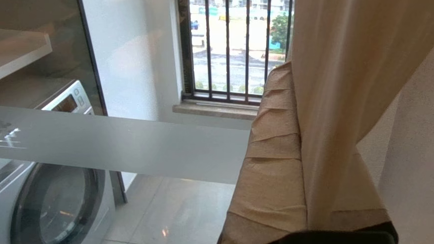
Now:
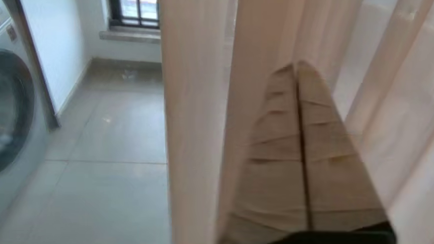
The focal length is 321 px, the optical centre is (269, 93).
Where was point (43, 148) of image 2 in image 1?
[109, 226]
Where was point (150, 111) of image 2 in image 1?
[213, 191]
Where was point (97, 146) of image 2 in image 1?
[158, 228]
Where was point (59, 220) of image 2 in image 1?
out of view
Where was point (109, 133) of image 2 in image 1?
[171, 214]
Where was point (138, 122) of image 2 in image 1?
[200, 203]
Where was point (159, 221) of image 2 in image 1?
out of view
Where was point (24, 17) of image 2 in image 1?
[102, 103]
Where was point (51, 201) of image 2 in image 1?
out of view
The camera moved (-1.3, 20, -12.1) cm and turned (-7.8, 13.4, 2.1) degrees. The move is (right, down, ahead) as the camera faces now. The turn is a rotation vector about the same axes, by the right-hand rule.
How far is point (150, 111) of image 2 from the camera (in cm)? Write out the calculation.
Match in image 1: (213, 191)
Lens distortion: small
Corrected for the turn = (213, 191) rotated by (7.8, -13.4, -2.1) degrees = (137, 153)
Parallax in y = 153 - 111 = 42 px
Pixels from centre = 153 - 93 = 60 px
Depth = (focal length * move down - pixels from centre * move ahead) / parallax = (321 * 20 - 60 * (-12.1)) / 42 = (6420 - (-726)) / 42 = 7146 / 42 = 170.1 cm
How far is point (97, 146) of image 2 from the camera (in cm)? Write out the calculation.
Match in image 1: (158, 228)
Lens distortion: small
Corrected for the turn = (158, 228) rotated by (7.8, -13.4, -2.1) degrees = (78, 197)
Parallax in y = 197 - 146 = 51 px
Pixels from centre = 197 - 93 = 104 px
Depth = (focal length * move down - pixels from centre * move ahead) / parallax = (321 * 20 - 104 * (-12.1)) / 51 = (6420 - (-1258.4)) / 51 = 7678.4 / 51 = 150.6 cm
